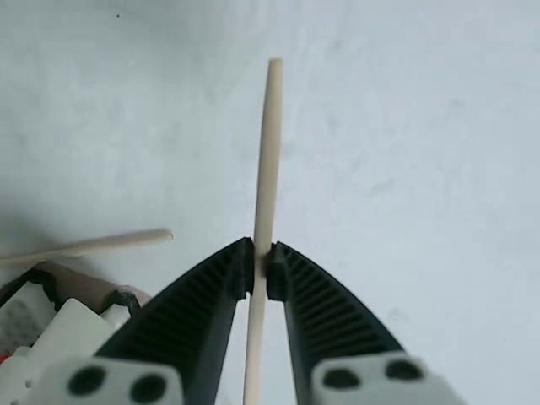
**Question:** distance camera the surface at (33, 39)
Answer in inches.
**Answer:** 7 inches.

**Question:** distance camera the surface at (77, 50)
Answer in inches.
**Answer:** 8 inches.

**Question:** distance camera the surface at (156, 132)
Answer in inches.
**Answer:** 8 inches.

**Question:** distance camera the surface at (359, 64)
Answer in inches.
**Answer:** 8 inches.

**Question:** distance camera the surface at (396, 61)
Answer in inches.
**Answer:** 7 inches.

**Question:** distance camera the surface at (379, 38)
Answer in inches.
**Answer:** 7 inches.

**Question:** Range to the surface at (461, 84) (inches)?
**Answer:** 8 inches.

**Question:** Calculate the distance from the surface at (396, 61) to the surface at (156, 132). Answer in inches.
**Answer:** 5 inches.

